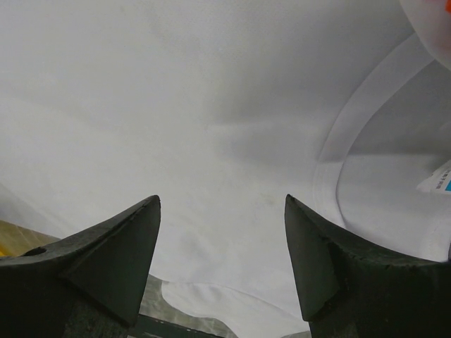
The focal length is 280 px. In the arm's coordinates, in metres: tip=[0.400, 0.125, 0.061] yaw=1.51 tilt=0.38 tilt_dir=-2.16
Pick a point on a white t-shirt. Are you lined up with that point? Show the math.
White t-shirt: at (221, 108)
Going straight down, the gripper lands at: (245, 155)
Error right in the picture ≈ -0.015 m
Error up in the picture ≈ 0.031 m
Picture right, in the arm's axes = (cos(yaw), sin(yaw)) = (cos(1.51), sin(1.51)) = (0.061, 0.998)
Picture up, in the arm's axes = (-sin(yaw), cos(yaw)) = (-0.998, 0.061)
Move = error right * picture right + error up * picture up = -0.015 * (0.061, 0.998) + 0.031 * (-0.998, 0.061) = (-0.032, -0.013) m
Target = tip + move = (0.400, 0.125) + (-0.032, -0.013) = (0.368, 0.112) m
Distance to move = sqrt((-0.032)^2 + (-0.013)^2) = 0.035 m
Lined up (within 0.02 m)? 0.035 >= 0.02, so no
